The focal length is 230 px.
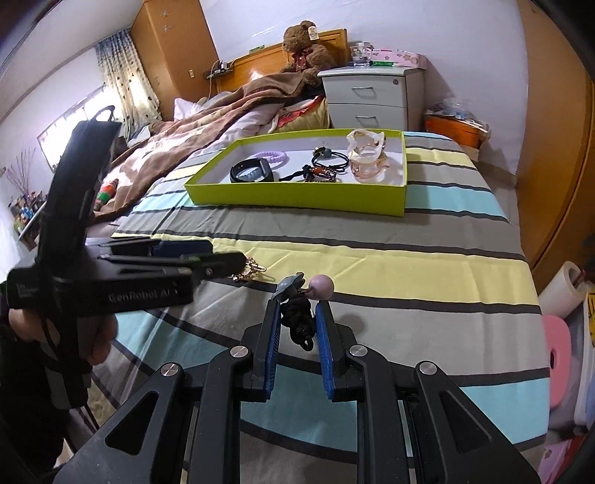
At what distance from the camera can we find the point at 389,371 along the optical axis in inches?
2.55

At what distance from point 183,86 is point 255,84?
1198 millimetres

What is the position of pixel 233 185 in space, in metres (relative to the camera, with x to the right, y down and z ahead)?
(-0.070, -0.072, 0.244)

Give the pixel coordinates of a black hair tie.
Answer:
[299,319]

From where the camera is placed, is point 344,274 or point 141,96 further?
point 141,96

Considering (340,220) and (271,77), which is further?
(271,77)

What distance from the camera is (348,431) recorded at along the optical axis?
96 mm

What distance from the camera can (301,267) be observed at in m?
0.185

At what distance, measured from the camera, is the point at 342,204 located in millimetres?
212

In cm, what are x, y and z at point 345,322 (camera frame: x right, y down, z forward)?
(3.3, 4.8, 14.4)

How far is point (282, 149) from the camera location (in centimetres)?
35.2

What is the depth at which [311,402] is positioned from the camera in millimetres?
113

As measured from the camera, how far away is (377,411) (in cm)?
4.8

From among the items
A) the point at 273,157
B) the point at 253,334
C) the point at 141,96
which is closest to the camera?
the point at 253,334

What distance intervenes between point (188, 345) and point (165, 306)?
73mm

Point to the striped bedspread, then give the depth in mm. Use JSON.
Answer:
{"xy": [409, 260], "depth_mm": 164}

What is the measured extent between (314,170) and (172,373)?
243 millimetres

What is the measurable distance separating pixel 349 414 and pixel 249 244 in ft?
0.554

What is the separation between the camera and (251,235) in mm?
227
